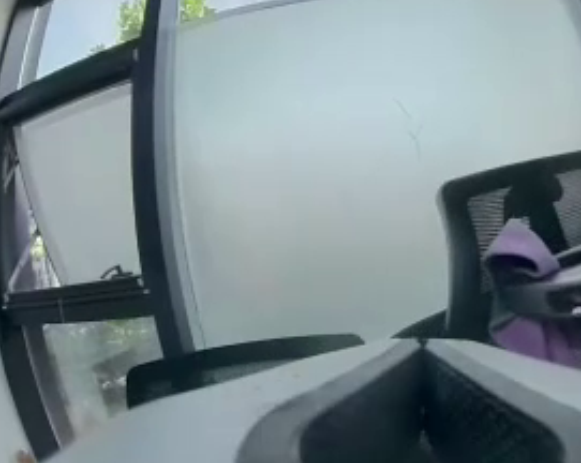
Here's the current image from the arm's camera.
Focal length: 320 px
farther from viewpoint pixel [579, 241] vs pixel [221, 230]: Pixel [221, 230].
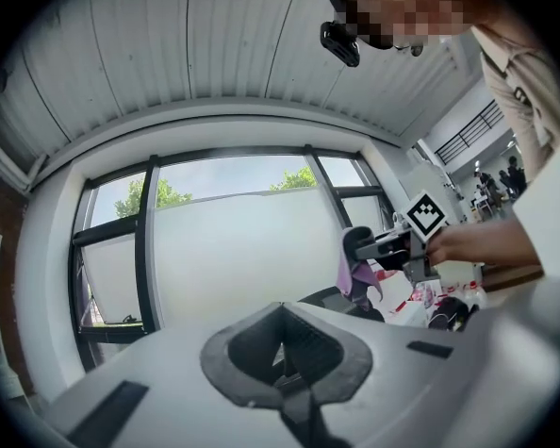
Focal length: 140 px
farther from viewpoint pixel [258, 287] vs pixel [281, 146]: Pixel [281, 146].
